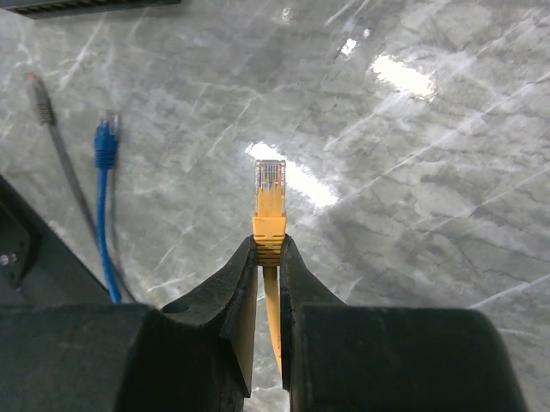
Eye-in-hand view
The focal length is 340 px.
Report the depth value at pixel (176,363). It's about 3.9 cm away.
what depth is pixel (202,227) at Somewhere near 22.6 cm.
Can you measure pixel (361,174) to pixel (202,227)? About 11.1 cm apart.
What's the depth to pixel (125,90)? It's about 24.2 cm away.
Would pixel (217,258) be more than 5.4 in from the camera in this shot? yep
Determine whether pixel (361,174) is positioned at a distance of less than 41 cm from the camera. yep
